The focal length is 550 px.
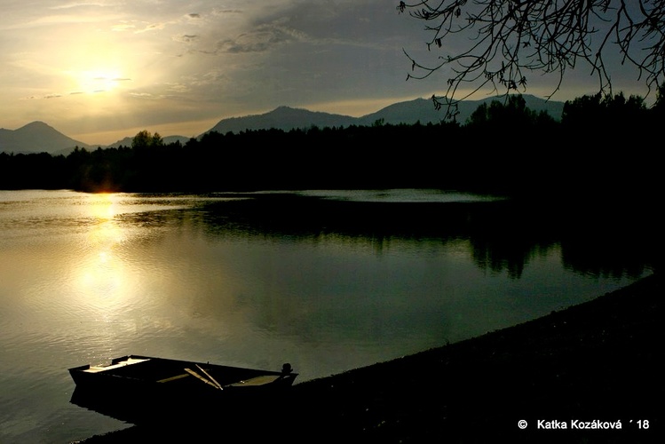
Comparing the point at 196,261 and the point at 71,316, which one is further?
the point at 196,261

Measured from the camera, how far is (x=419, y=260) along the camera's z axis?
31500 millimetres

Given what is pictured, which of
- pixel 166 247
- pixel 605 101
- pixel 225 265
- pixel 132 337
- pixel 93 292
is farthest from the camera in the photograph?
pixel 166 247

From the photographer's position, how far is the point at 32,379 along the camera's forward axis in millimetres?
15094

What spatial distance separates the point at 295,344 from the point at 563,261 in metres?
19.4

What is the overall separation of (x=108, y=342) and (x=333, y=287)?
10544 mm

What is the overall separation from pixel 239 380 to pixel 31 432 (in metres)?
4.79

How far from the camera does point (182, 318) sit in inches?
831

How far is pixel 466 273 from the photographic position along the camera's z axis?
27859 mm

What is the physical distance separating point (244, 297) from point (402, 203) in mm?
48796

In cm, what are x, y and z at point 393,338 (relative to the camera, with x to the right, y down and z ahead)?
(198, 377, 1766)

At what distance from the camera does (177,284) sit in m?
27.0

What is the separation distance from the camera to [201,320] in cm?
2080

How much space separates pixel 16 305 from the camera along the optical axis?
23.3 meters

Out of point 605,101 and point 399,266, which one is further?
point 399,266

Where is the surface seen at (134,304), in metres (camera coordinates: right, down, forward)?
(-8.53, 3.54, 23.53)

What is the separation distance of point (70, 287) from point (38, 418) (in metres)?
15.4

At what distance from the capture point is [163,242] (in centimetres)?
4059

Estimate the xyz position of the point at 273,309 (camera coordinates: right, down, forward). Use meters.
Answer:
(-2.38, 3.55, 22.16)

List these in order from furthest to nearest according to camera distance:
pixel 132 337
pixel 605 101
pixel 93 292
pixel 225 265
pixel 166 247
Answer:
pixel 166 247 → pixel 225 265 → pixel 93 292 → pixel 132 337 → pixel 605 101

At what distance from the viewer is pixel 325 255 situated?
34156 millimetres

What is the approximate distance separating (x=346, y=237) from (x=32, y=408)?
96.3 ft

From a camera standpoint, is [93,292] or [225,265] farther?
[225,265]
